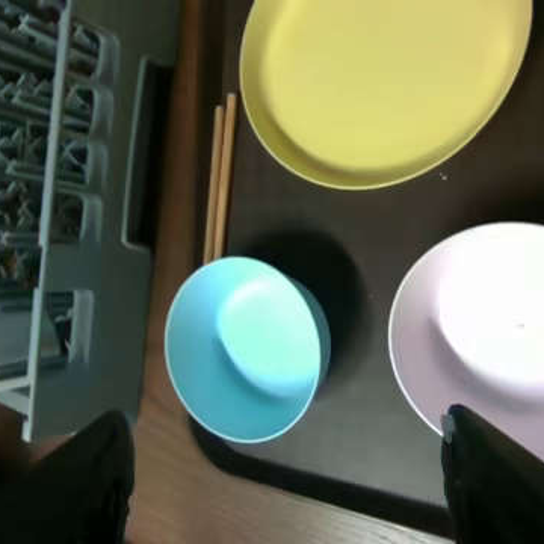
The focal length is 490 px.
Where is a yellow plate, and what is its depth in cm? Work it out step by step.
Position in the image: (378, 76)
Endpoints: (242, 94), (505, 94)
Apparent span = 505 - 242 = 263 px
True span ≈ 17.1 cm
Distance from the camera = focal length × true span / apparent span = 490 × 17.1 / 263 = 31.9 cm
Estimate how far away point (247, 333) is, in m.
0.36
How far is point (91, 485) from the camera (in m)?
0.08
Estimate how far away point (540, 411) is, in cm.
26.3
